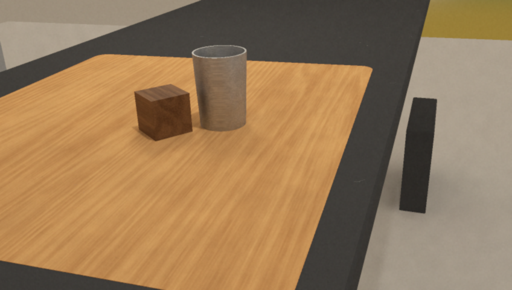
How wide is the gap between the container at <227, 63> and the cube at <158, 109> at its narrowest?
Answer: About 1.0 cm
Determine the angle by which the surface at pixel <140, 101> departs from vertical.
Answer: About 0°
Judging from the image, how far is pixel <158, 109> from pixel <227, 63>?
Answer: About 7.1 cm
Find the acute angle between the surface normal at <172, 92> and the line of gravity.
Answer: About 0°
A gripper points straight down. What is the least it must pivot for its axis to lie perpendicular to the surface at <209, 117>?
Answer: About 87°
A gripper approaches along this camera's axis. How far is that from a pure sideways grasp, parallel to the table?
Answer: About 23°
